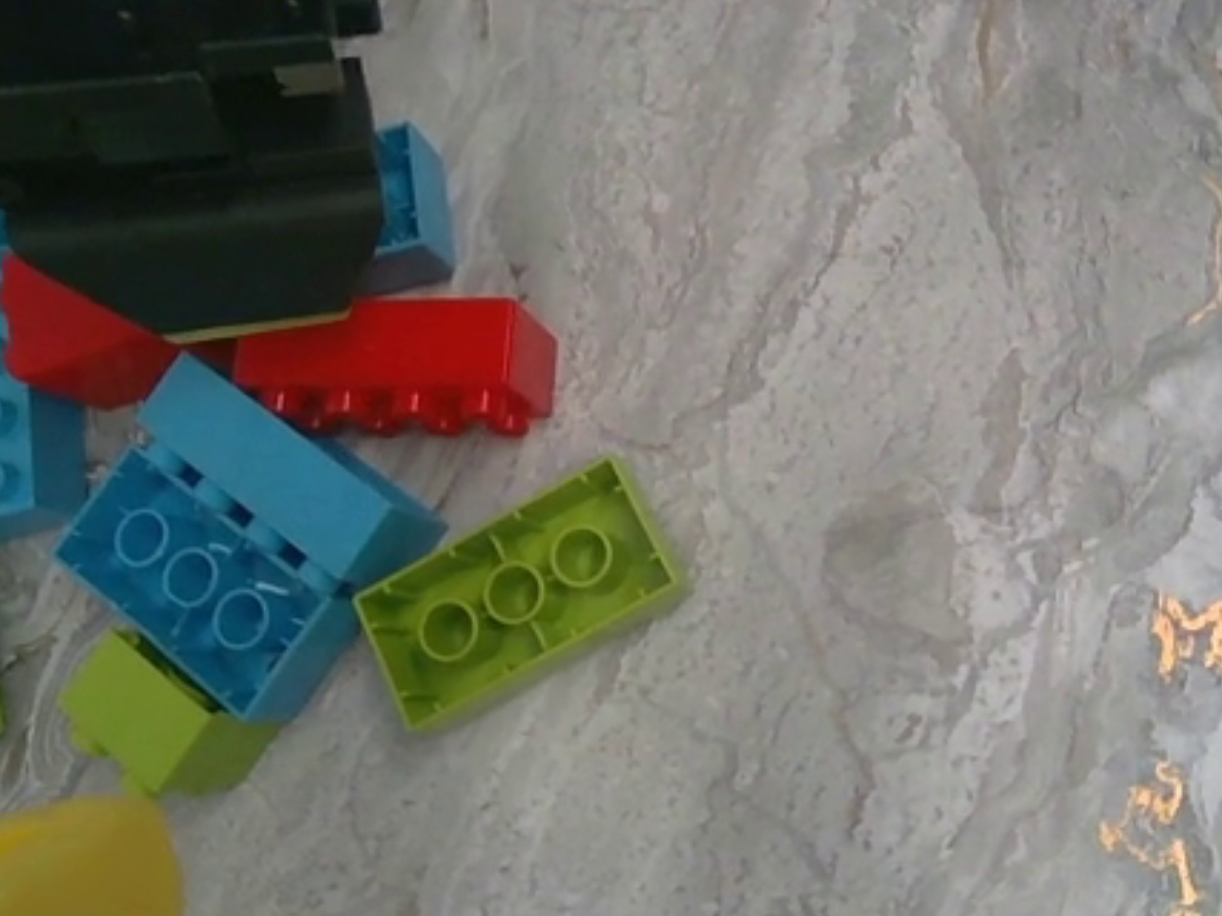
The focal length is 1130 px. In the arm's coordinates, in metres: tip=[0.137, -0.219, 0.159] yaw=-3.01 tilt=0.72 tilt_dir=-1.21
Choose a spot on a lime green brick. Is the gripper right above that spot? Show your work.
Lime green brick: at (138, 714)
Spot straight below the gripper: (868, 783)
Error right in the image ~ -0.146 m
Error up in the image ~ 0.014 m
Image right, in the arm's axes = (cos(yaw), sin(yaw)) = (cos(-3.01), sin(-3.01)) = (-0.991, -0.131)
Image up, in the arm's axes = (-sin(yaw), cos(yaw)) = (0.131, -0.991)
Move = error right * image right + error up * image up = -0.146 * (-0.991, -0.131) + 0.014 * (0.131, -0.991) = (0.147, 0.005) m
Target = tip + move = (0.137, -0.219) + (0.147, 0.005) = (0.284, -0.214) m
Distance to move = sqrt(0.147**2 + 0.005**2) = 0.147 m
Lined up (within 0.02 m)? 0.147 >= 0.02, so no
